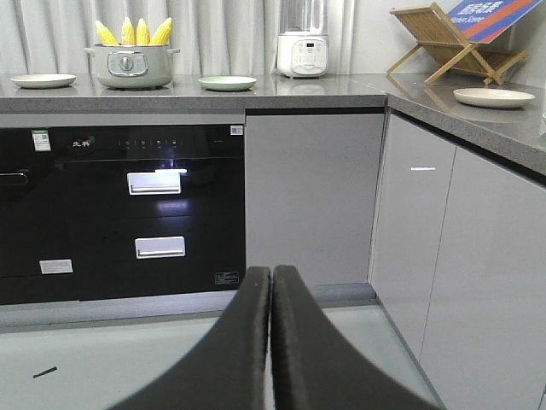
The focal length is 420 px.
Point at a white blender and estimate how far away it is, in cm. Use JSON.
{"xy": [302, 46], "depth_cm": 170.2}
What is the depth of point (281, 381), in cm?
8.5
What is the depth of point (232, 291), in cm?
160.1
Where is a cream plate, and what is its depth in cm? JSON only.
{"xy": [480, 97], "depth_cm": 109.3}
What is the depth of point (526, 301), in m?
0.779
